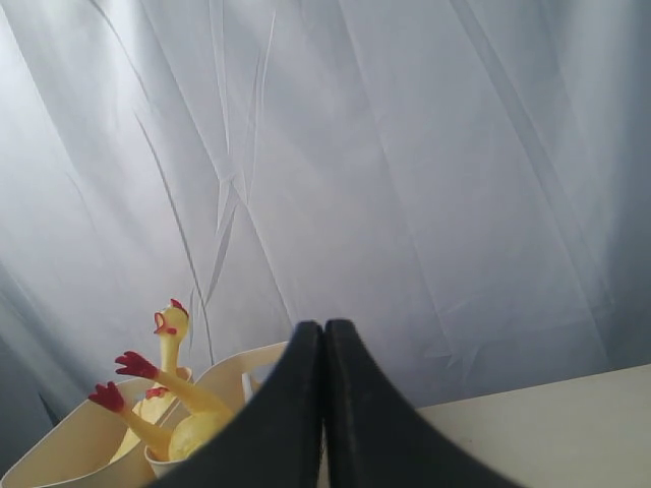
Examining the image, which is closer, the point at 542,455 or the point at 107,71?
the point at 542,455

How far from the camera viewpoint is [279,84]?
2.531 feet

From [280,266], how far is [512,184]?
0.39 meters

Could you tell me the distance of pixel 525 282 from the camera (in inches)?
31.12

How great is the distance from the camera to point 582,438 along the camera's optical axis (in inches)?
22.52

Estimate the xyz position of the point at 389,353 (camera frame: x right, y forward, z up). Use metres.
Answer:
(0.111, 0.859, -0.224)

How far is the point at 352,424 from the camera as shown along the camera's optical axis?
0.242ft

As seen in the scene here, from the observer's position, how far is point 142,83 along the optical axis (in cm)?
80.4

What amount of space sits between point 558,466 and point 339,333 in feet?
1.82

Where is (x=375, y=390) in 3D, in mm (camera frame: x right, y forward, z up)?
(9, 84, -28)

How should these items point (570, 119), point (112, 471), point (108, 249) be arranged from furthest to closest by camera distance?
point (108, 249)
point (570, 119)
point (112, 471)

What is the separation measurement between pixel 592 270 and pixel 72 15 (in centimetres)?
89.8

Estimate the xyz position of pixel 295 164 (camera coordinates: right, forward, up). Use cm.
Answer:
(-4.6, 79.9, 9.3)

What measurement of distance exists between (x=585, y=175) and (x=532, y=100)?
0.14 m

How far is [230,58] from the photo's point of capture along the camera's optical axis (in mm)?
772

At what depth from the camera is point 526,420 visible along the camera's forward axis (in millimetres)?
634

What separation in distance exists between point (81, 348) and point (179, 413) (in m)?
0.47

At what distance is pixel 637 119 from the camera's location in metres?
0.70

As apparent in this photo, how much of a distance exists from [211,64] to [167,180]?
0.668ft

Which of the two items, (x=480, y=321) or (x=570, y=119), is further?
(x=480, y=321)

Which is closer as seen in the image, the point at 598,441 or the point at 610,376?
the point at 598,441

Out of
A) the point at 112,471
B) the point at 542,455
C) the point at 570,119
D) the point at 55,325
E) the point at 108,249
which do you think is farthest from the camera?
the point at 55,325

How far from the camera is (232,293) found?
87.1 centimetres
